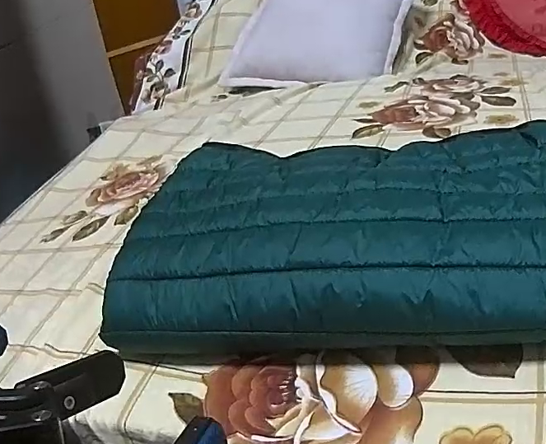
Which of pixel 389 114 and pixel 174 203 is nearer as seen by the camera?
pixel 174 203

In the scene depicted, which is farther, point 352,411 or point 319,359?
point 319,359

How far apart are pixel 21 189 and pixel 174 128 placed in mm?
934

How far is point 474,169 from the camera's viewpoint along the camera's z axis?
425 millimetres

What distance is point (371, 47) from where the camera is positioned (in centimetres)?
109.7

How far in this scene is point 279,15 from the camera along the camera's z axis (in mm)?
1167

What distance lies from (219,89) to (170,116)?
19.4 centimetres

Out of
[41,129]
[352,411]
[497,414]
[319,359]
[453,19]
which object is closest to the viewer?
[497,414]

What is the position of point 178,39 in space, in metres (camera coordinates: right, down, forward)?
(-0.282, -0.503, 1.343)

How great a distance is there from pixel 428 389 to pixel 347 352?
0.076 meters

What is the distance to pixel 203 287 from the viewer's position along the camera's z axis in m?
0.398

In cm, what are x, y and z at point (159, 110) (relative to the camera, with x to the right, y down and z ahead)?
(-28.3, -26.9, 119.6)

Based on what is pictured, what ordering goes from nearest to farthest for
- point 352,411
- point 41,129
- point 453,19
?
point 352,411 < point 453,19 < point 41,129

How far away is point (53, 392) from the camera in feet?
0.531

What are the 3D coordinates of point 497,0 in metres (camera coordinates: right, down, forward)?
(0.566, -0.623, 1.192)

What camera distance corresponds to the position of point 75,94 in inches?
73.44

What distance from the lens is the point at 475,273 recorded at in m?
0.322

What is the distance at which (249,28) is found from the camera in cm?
120.0

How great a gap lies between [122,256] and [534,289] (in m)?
0.356

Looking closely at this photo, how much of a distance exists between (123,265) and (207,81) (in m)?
0.921

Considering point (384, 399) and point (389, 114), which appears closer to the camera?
point (384, 399)

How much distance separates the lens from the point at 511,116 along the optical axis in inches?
28.49

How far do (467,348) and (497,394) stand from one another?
0.167ft
